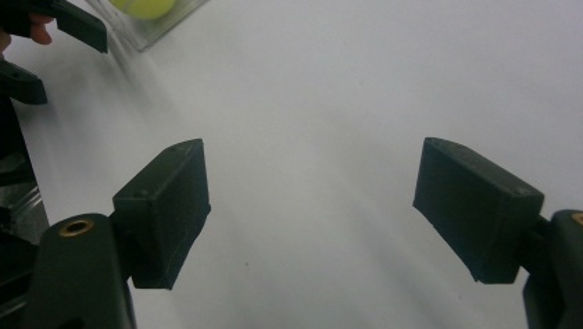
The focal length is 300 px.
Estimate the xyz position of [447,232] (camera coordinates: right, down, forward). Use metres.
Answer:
(0.046, 0.020, 0.089)

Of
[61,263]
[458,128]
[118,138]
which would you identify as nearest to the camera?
[61,263]

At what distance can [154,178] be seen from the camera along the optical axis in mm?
76

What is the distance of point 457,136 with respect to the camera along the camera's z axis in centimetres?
17.1

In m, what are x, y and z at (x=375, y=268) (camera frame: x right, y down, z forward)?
(0.043, 0.054, 0.155)

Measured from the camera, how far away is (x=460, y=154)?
0.087 metres

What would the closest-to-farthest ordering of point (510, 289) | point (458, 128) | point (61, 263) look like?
point (61, 263) < point (510, 289) < point (458, 128)

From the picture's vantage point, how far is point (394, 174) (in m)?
0.172

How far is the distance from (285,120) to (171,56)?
0.470 ft

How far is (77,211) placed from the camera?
0.236 m

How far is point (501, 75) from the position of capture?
177 millimetres

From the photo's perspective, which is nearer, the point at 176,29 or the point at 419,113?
the point at 419,113

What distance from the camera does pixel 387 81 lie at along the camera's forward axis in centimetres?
19.7

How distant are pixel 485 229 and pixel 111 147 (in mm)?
269

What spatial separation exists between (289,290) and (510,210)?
122mm

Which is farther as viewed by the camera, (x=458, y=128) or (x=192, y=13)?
(x=192, y=13)

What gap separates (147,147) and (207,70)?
8.1cm

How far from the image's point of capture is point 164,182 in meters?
0.075

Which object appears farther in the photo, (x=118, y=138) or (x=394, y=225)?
(x=118, y=138)

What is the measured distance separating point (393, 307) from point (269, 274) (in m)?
0.067

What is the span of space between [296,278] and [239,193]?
0.065 meters

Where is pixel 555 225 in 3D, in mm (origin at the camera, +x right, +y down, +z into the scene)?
(57, 13, 65)

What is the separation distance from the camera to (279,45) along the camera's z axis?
0.785 feet
